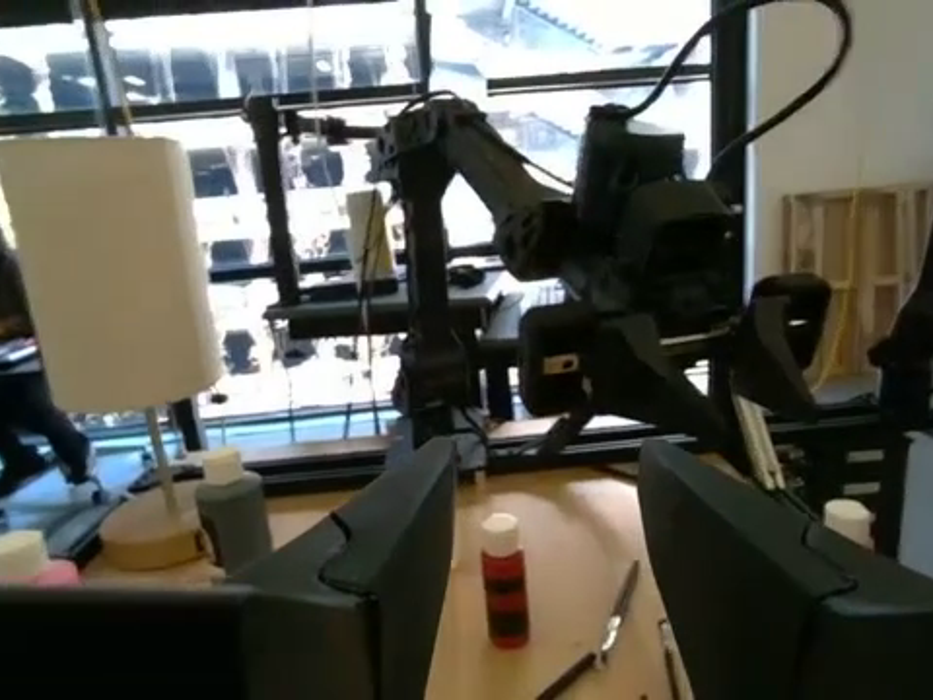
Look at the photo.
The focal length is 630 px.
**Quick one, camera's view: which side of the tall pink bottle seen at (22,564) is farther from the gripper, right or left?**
left

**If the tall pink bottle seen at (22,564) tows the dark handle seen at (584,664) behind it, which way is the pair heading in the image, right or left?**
left

